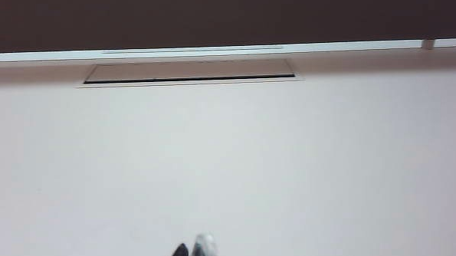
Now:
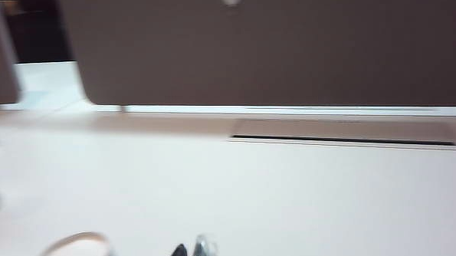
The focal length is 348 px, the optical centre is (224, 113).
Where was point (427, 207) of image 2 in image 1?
[264, 130]
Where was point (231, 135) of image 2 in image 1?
[82, 81]
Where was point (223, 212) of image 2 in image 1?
[66, 161]
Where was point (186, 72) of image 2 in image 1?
[20, 11]
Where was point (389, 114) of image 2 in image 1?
[241, 53]
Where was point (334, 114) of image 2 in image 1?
[191, 55]
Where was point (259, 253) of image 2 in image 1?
[104, 195]
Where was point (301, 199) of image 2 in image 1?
[152, 137]
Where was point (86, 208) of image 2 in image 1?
out of view
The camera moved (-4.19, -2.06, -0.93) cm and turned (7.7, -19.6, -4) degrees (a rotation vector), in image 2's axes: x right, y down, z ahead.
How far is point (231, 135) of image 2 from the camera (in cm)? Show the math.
In image 1: (82, 81)
Lens distortion: small
Corrected for the turn = (82, 81) rotated by (-7.7, 19.6, 4) degrees = (209, 124)
Disparity in x = 209 - 231 = -22 px
Pixels from centre = 209 - 224 = -15 px
Depth = (focal length * move right - pixels from centre * move ahead) / disparity = (348 * (-4.19) - (-15) * (-0.93)) / (-22) = (-1458.12 - 13.95) / (-22) = -1472.07 / (-22) = 66.9 cm
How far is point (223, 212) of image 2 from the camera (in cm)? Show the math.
In image 1: (66, 161)
Lens distortion: small
Corrected for the turn = (66, 161) rotated by (-7.7, 19.6, 4) degrees = (188, 197)
Disparity in x = 188 - 223 = -35 px
Pixels from centre = 188 - 224 = -36 px
Depth = (focal length * move right - pixels from centre * move ahead) / disparity = (348 * (-4.19) - (-36) * (-0.93)) / (-35) = (-1458.12 - 33.48) / (-35) = -1491.6 / (-35) = 42.6 cm
